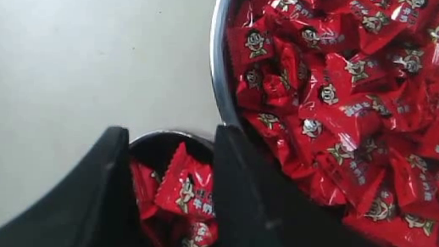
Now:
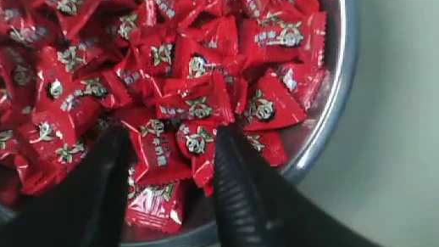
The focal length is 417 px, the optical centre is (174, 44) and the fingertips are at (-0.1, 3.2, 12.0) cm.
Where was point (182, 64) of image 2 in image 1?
out of view
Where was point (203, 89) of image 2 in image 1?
out of view
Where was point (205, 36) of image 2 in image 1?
out of view
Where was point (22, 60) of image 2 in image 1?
[302, 58]
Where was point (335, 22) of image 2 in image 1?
out of view
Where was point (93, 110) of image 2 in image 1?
[374, 126]
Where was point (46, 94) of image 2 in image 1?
[317, 95]
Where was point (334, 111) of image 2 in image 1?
out of view
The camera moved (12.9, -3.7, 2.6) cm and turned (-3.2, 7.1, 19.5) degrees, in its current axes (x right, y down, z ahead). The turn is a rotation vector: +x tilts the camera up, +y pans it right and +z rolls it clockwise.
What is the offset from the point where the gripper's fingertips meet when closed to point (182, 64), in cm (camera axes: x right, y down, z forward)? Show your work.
In image 1: out of view, so can't triangulate
Estimated depth ≈ 22.6 cm
Right of the camera = (x − centre x) × depth / focal length = (182 − 174) × 22.6 / 417 = 0.4 cm
Down from the camera = (y − centre y) × depth / focal length = (64 − 44) × 22.6 / 417 = 1.1 cm
From the fingertips = (right, down, depth) − fingertips = (0.4, 1.1, 22.6) − (-0.1, 3.2, 12.0) = (0.5, -2.1, 10.6) cm
Between the fingers? no
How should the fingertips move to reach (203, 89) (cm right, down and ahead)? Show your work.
In image 1: out of view, so can't triangulate
Estimated depth ≈ 21.3 cm
Right of the camera = (x − centre x) × depth / focal length = (203 − 174) × 21.3 / 417 = 1.5 cm
Down from the camera = (y − centre y) × depth / focal length = (89 − 44) × 21.3 / 417 = 2.3 cm
From the fingertips = (right, down, depth) − fingertips = (1.5, 2.3, 21.3) − (-0.1, 3.2, 12.0) = (1.6, -0.9, 9.3) cm
Between the fingers? no
